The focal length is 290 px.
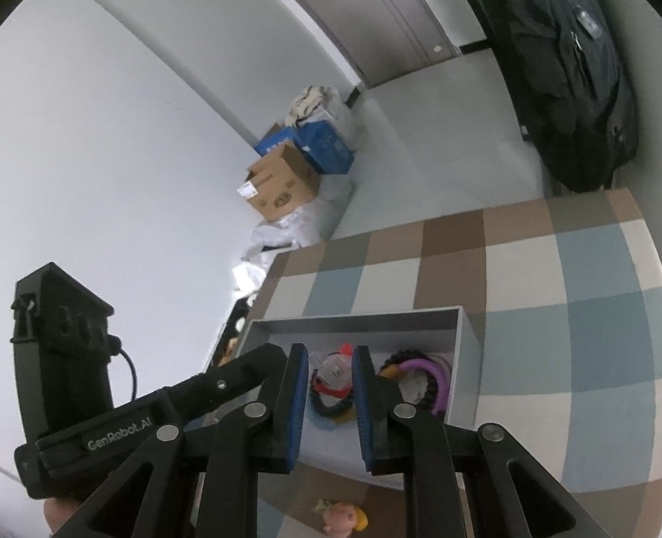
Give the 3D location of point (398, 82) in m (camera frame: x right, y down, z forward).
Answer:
(0.525, -1.472, 1.906)

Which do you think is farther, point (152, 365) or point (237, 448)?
point (152, 365)

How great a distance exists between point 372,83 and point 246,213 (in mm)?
1748

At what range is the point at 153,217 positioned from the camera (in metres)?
0.918

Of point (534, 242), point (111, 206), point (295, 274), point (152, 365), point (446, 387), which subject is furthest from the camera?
point (152, 365)

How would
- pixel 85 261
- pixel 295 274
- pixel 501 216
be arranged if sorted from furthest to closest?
pixel 85 261 > pixel 295 274 > pixel 501 216

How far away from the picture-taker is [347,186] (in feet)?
3.957

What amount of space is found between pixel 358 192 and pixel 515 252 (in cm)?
108.8

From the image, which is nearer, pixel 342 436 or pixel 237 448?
pixel 237 448

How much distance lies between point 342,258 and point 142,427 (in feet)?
0.894

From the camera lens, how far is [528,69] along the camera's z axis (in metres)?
0.229

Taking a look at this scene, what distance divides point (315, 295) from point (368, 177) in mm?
1057

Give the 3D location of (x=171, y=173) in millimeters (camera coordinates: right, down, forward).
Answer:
(-620, -376, 970)

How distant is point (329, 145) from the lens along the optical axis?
4.242ft

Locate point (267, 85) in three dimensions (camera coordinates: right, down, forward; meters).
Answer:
(-0.363, -1.063, 1.409)

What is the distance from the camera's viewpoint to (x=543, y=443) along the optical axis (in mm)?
112

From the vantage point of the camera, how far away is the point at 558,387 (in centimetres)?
12.6

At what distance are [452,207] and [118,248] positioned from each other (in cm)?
113.1

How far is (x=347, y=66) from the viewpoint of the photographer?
1.998 m

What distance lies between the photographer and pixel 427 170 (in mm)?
1048

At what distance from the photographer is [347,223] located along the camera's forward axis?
1.140 metres

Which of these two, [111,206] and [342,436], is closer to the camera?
[342,436]

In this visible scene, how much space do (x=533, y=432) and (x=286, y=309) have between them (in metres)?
0.279
